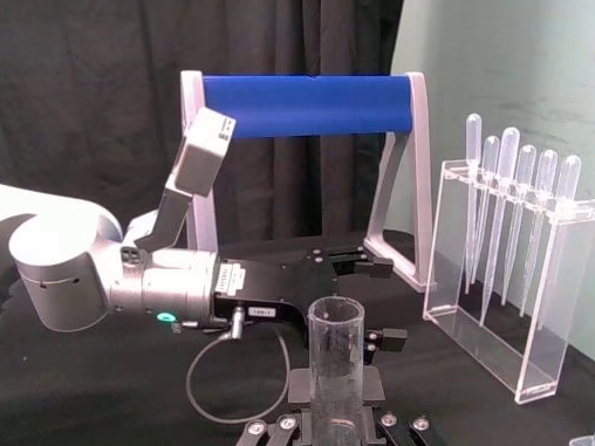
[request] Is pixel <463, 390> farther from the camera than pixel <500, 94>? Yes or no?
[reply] no
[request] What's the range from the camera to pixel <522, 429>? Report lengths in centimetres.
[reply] 39.7
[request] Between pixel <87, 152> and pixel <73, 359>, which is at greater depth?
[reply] pixel <87, 152>
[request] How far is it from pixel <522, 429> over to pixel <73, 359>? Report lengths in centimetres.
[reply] 44.3
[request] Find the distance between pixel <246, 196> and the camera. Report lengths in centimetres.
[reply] 116.9
